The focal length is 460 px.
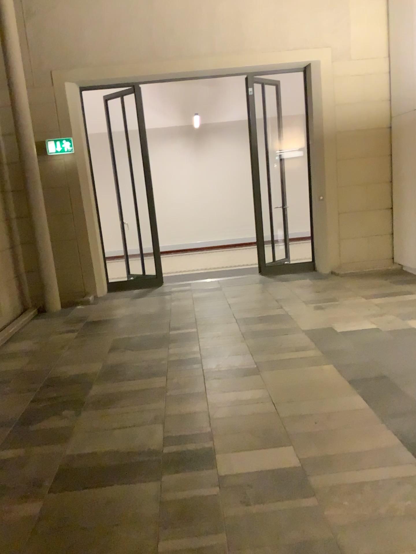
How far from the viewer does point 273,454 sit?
2592 millimetres

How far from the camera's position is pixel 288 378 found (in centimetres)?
357

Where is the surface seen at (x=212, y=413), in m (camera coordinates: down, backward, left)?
(0.97, -3.13, -0.04)

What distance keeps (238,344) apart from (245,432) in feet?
5.21

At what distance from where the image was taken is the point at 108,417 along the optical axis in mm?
3182

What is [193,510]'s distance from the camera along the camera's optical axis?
2191 millimetres

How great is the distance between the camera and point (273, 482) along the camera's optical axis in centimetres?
234

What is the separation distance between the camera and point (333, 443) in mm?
2639

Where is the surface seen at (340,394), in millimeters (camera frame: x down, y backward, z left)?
(866, -3240, -937)

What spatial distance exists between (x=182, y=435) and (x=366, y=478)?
112 cm

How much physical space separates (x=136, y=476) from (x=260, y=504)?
0.71m

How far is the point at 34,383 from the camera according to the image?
3908 millimetres

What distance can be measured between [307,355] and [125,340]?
1881 mm

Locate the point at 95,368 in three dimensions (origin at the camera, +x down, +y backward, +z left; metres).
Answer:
(0.86, -4.10, 0.99)

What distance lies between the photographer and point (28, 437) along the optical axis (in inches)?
119

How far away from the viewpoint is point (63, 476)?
2.56 meters

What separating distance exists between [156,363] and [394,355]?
202cm
